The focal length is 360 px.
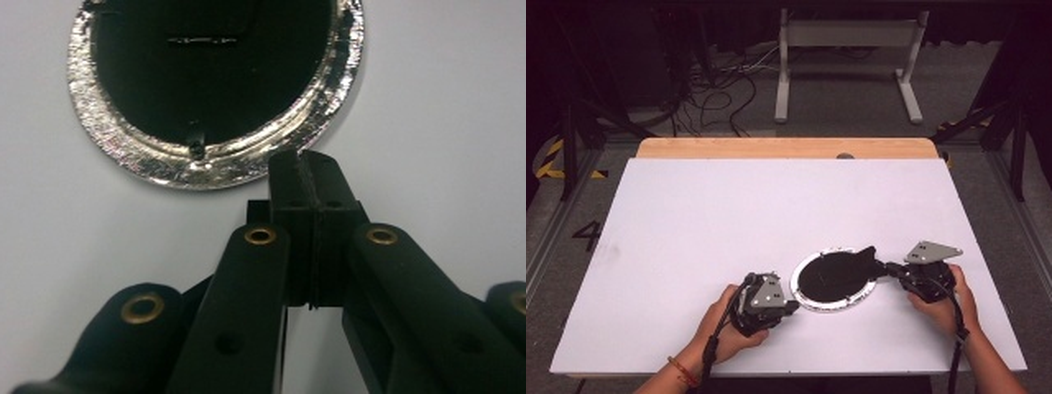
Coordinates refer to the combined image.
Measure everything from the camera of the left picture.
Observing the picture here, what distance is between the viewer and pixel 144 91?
0.141 meters

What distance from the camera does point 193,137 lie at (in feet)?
0.435

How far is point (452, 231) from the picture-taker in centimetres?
11.5

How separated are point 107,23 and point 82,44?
1.4 centimetres

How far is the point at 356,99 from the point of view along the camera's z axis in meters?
0.141

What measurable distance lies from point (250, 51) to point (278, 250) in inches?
3.98

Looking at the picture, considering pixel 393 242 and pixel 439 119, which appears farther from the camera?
pixel 439 119

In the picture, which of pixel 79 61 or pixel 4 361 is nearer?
pixel 4 361

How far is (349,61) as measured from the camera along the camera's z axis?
0.471 ft

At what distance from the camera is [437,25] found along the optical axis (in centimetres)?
15.8

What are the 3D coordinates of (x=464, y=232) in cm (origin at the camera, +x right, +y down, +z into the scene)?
(6.6, 1.2, 11.4)

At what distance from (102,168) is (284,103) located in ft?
0.236

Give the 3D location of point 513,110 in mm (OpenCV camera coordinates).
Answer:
(98, -34, 134)

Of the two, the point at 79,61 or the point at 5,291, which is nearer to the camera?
the point at 5,291

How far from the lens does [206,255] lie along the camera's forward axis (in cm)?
11.6

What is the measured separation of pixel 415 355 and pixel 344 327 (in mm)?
35

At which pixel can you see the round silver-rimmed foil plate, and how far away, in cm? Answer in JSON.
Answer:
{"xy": [175, 161], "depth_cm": 13.0}

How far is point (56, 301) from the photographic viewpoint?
0.368 ft
